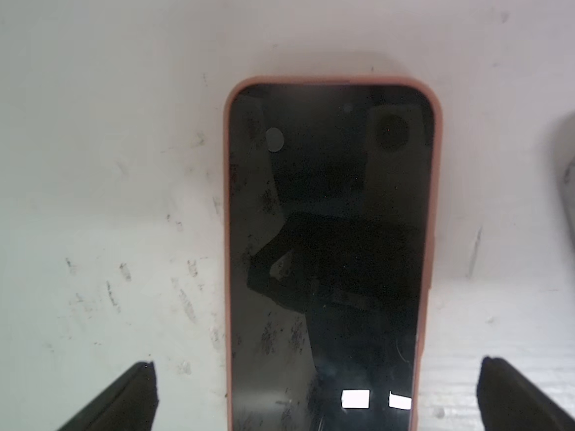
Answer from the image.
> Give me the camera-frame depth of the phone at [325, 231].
About 11.7 centimetres
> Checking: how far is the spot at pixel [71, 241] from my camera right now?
About 16.6 centimetres
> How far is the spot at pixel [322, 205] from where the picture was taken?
About 11.5 centimetres
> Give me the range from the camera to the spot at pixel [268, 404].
About 13.9 centimetres
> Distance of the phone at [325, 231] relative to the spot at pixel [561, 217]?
About 7.8 centimetres
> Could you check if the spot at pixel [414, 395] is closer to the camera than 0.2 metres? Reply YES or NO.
YES
